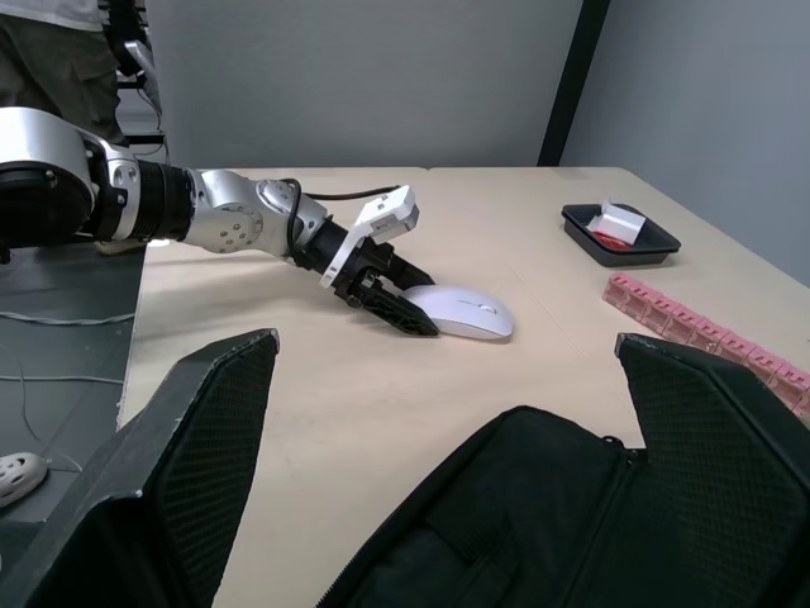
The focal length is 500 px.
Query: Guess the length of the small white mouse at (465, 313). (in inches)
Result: 3.9 in
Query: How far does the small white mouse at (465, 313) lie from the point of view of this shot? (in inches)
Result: 18.3 in
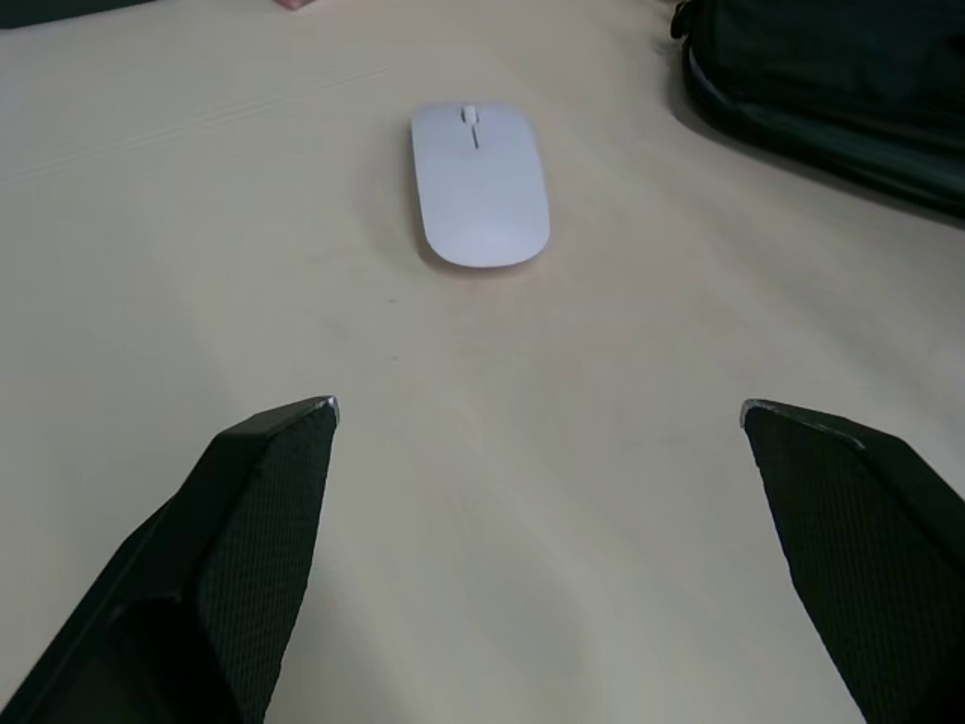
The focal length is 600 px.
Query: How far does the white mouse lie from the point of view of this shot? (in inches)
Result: 10.0 in
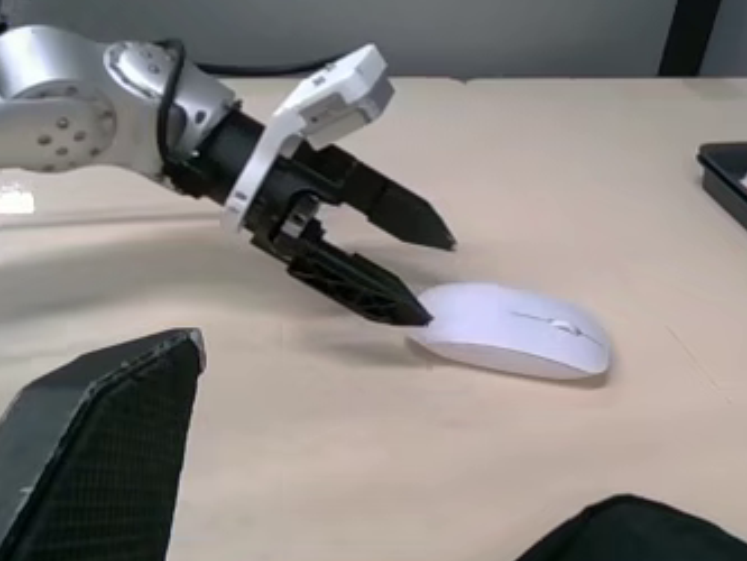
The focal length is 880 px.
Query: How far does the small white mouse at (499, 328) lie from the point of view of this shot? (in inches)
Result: 18.4 in
